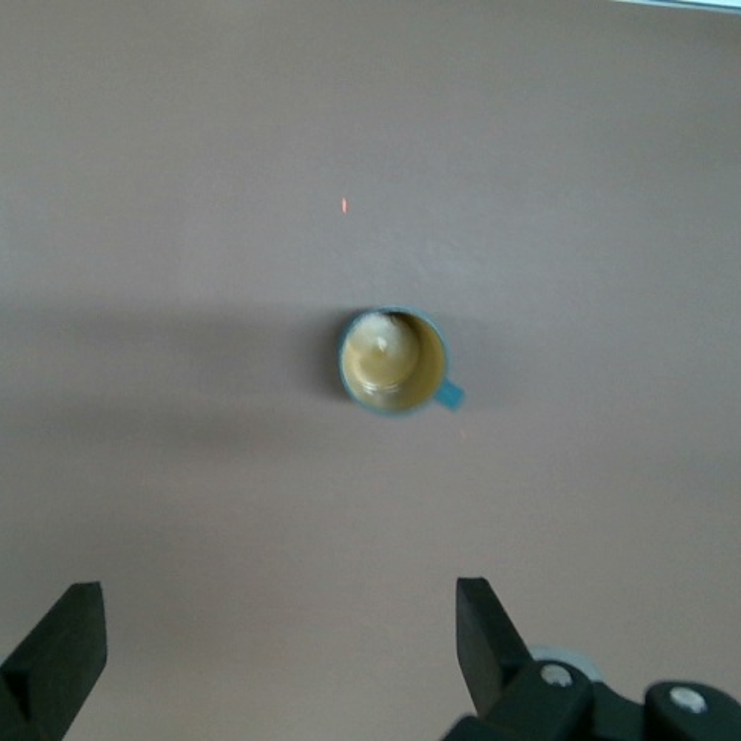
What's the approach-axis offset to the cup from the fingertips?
0.381 metres
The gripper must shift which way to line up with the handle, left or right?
Right
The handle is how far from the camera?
0.537 metres
